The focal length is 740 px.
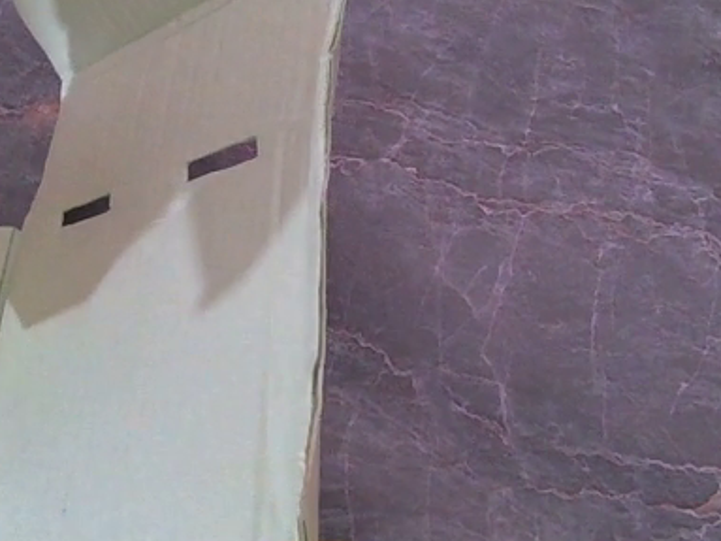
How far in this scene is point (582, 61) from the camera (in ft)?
0.719

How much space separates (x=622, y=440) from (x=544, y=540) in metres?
0.030

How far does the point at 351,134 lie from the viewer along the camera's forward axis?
0.205 m

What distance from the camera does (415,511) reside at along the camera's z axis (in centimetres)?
16.6

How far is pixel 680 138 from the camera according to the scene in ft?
0.690

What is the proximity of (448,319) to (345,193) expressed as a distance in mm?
43

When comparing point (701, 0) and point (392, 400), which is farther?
point (701, 0)

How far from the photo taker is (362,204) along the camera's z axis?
0.196 metres

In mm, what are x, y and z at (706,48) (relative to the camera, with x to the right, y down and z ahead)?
(100, -64, 223)

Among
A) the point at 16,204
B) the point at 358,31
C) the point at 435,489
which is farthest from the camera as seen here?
the point at 358,31

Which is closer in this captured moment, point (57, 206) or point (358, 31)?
point (57, 206)

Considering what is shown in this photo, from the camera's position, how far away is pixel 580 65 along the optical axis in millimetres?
218

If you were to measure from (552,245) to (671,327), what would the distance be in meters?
0.035

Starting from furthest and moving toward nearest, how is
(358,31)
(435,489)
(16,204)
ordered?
1. (358,31)
2. (16,204)
3. (435,489)

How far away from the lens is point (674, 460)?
174 mm

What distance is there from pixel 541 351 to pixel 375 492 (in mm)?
54

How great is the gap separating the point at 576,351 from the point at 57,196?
13.6 centimetres

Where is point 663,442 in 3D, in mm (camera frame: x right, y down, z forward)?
(71, 40, 176)

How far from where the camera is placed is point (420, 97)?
21.1 centimetres

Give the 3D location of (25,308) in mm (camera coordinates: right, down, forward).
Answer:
(-82, 9, 175)

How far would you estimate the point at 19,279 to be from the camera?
180mm

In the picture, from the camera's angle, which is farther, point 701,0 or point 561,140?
point 701,0

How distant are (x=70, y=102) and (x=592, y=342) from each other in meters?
0.150
